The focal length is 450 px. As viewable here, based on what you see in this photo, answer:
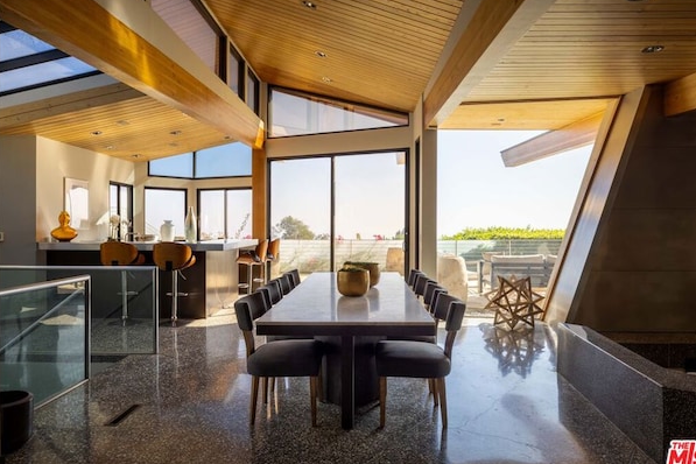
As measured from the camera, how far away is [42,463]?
7.73ft

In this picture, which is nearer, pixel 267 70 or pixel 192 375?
pixel 192 375

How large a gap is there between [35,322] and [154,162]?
7.42m

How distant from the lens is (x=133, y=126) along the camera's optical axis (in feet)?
22.4

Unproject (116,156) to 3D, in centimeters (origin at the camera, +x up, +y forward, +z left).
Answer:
(146, 884, 451)

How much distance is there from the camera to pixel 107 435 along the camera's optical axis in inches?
105

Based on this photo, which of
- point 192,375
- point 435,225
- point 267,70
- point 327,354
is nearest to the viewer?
point 327,354

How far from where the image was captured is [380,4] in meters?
4.21

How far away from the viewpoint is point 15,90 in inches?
220

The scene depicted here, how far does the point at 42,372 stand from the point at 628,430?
3.88m

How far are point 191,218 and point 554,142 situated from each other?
542cm

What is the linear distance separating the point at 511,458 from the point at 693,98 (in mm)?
3851

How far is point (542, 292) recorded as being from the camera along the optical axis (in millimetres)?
7263

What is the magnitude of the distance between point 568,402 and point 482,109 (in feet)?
11.7

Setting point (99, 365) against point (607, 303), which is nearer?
point (99, 365)

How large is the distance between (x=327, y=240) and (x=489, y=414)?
5.36 meters

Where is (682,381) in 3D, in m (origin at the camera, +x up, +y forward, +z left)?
(-0.82, 2.48, -1.83)

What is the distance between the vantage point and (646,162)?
487cm

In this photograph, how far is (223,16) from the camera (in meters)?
6.21

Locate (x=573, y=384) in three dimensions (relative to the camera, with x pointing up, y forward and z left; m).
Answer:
(-1.17, 3.49, -1.74)

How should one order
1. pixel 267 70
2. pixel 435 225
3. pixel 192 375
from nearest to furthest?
1. pixel 192 375
2. pixel 435 225
3. pixel 267 70

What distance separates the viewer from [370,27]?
4746 millimetres

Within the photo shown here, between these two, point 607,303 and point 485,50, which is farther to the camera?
point 607,303
